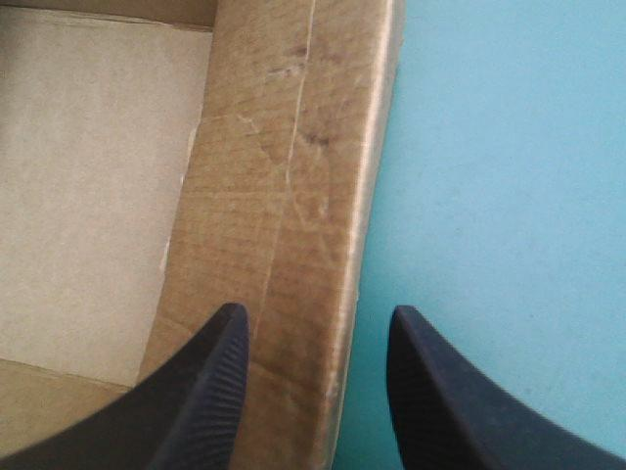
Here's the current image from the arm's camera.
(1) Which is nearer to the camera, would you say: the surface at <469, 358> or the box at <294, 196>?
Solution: The box at <294, 196>
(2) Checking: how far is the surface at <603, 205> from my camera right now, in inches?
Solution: ~8.4 in
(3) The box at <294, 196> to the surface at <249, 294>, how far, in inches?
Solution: ~1.3 in
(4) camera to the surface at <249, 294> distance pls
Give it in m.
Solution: ~0.143 m
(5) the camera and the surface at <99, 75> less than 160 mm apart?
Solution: No
